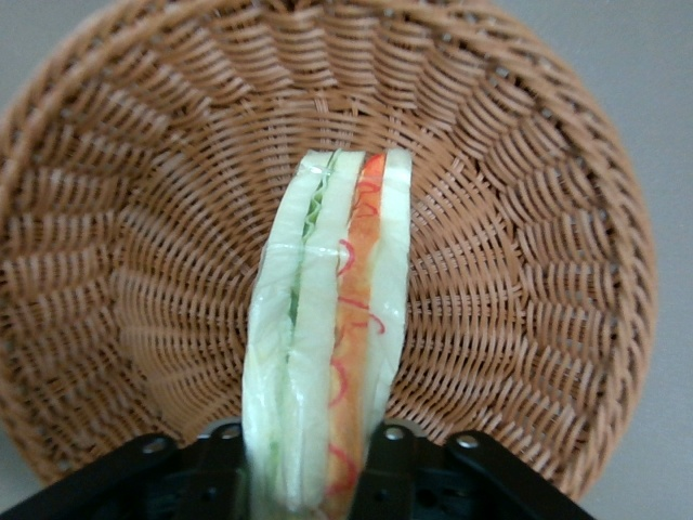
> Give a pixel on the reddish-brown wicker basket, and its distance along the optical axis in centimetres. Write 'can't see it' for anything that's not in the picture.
<543, 271>, 20 centimetres
